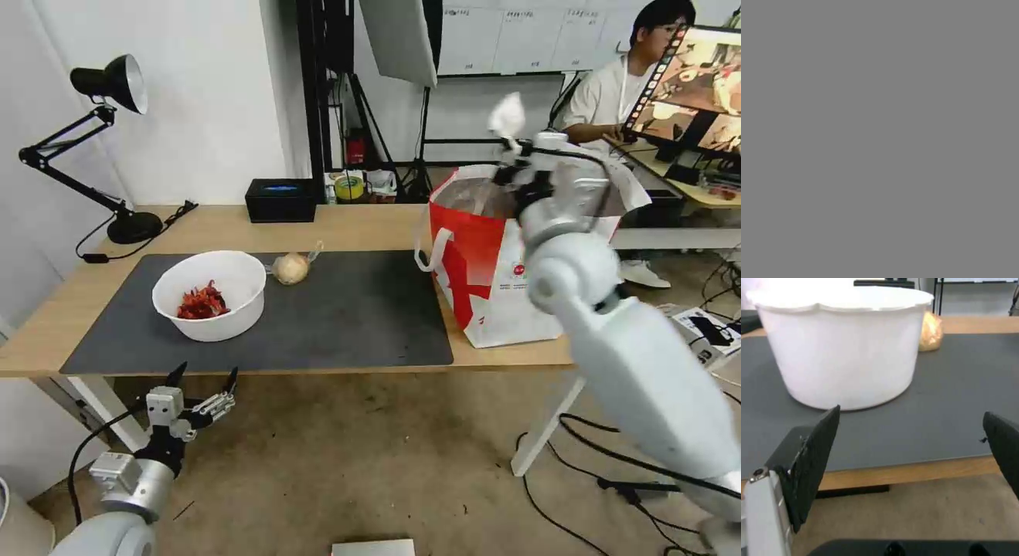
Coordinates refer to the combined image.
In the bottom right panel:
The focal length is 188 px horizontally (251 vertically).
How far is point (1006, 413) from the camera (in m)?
0.23
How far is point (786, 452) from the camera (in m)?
0.08
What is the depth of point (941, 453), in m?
0.18
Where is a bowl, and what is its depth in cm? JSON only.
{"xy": [842, 347], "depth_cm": 18.9}
